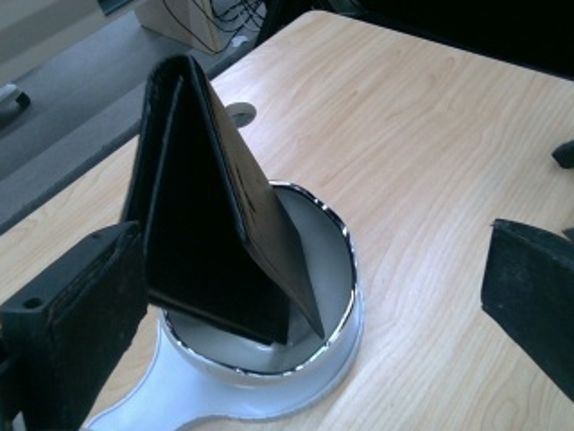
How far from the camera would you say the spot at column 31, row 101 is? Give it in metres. 1.613 m
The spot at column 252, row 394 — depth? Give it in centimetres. 27.7 cm
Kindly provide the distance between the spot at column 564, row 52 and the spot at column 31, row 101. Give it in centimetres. 198.4 cm
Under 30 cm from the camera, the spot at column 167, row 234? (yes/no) yes
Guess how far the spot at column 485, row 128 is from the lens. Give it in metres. 0.415 m
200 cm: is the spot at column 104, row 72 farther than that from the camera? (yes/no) no
